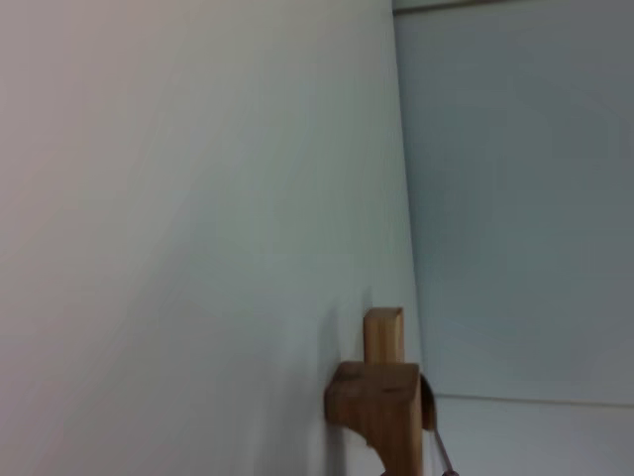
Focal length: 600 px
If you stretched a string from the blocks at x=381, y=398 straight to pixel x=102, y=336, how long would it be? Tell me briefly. Just about 12.6 cm.
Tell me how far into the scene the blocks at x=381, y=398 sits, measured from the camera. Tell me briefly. 19.0 cm from the camera.
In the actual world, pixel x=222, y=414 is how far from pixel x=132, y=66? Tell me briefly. Estimated: 6.6 cm.
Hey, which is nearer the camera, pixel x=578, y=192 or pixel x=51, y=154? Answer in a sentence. That would be pixel x=51, y=154.
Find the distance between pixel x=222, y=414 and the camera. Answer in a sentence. I'd say 11.7 cm.
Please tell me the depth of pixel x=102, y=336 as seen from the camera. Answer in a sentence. The camera is 8.0 cm from pixel x=102, y=336.
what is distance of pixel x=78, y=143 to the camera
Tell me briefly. Somewhere near 7.6 cm.
